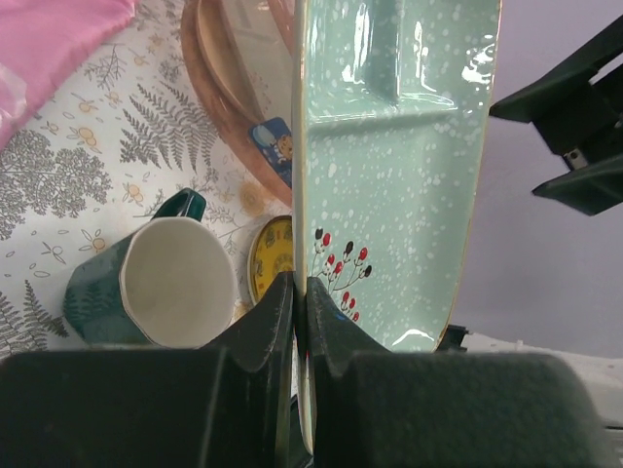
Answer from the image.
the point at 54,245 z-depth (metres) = 0.28
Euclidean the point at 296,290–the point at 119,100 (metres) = 0.32
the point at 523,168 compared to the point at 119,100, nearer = point at 119,100
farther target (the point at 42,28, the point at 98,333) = point at 42,28
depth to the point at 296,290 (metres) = 0.13
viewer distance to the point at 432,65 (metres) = 0.18
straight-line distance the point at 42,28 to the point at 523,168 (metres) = 0.70
